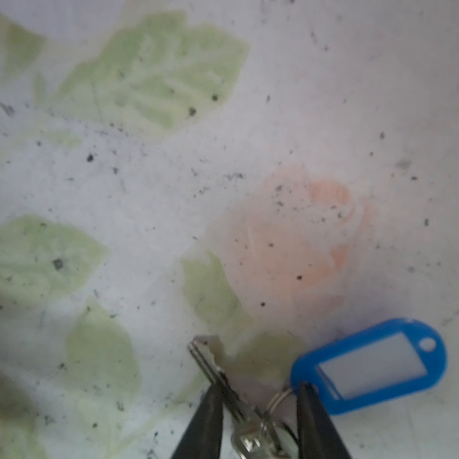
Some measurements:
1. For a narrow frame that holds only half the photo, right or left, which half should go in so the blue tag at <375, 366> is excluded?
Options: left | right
left
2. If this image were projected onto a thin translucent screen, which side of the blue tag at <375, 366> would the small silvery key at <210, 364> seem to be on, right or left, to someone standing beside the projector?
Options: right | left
left
